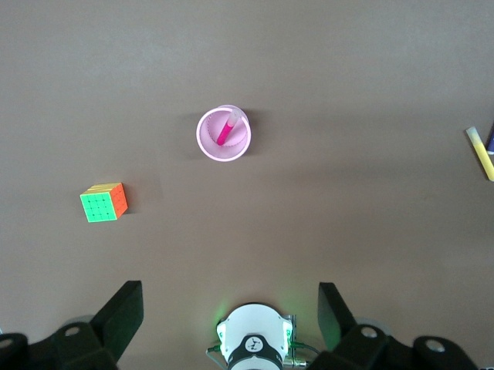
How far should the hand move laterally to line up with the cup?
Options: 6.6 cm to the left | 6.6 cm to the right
6.6 cm to the left
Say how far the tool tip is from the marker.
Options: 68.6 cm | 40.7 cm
40.7 cm
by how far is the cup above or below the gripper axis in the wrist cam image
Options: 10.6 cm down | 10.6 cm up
10.6 cm up
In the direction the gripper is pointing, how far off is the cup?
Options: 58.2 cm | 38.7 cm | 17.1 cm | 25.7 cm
38.7 cm
